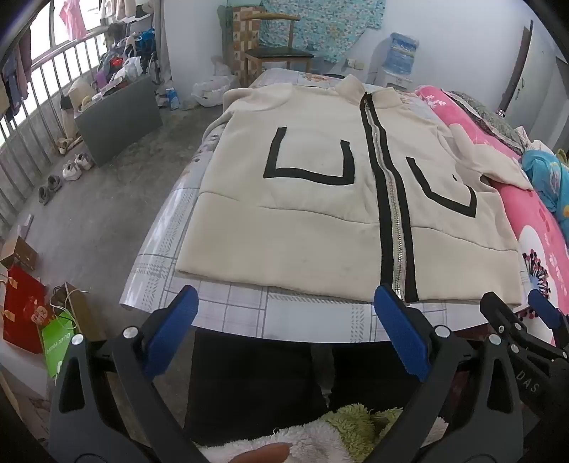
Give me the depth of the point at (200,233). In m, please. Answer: 0.205 metres
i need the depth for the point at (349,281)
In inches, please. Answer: 7.6 inches
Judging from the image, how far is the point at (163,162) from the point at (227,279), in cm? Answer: 110.2 centimetres
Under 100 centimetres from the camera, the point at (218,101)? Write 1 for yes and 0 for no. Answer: 0
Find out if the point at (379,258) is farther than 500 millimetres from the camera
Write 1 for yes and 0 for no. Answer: 0
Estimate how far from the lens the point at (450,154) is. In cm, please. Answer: 35.0 centimetres
